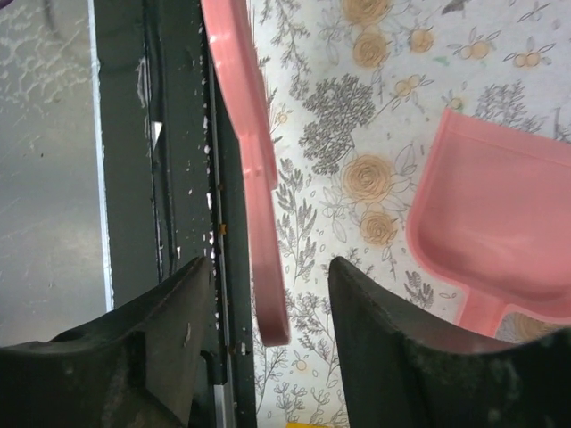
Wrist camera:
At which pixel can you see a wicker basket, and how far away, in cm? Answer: The camera can't see the wicker basket from here.
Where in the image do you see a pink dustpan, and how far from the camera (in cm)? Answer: (521, 232), 28.6 centimeters
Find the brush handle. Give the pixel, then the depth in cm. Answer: (249, 116), 13.3 centimeters
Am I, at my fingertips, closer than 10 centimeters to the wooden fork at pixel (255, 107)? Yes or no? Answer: I can't spot any wooden fork.
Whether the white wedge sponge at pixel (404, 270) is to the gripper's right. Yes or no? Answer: This image doesn't seem to have a white wedge sponge in it.
